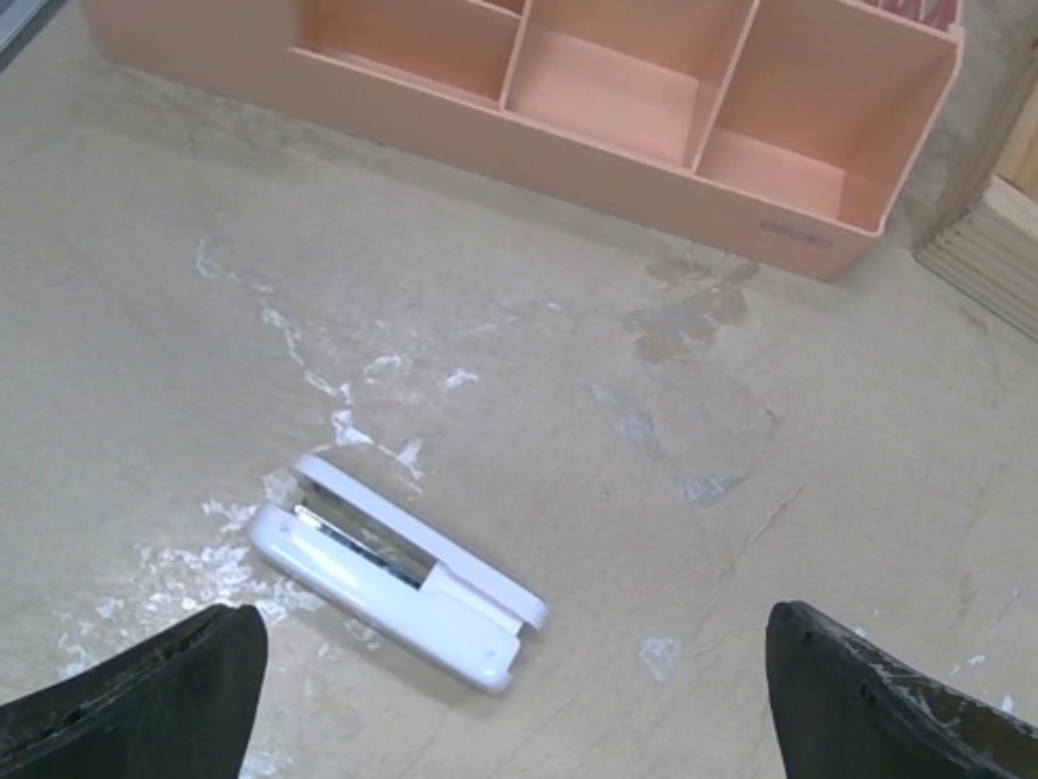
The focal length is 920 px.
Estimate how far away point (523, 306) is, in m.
0.38
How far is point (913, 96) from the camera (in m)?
0.37
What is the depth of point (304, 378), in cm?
35.0
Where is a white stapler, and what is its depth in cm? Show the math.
Location: (378, 563)
Opposite edges: (293, 509), (518, 650)
Size in the image = √((518 − 293)² + (650 − 509)²) = 266 px
True size ≈ 9.1 cm
Depth = focal length × true size / size in the image = 920 × 9.1 / 266 = 31.5 cm
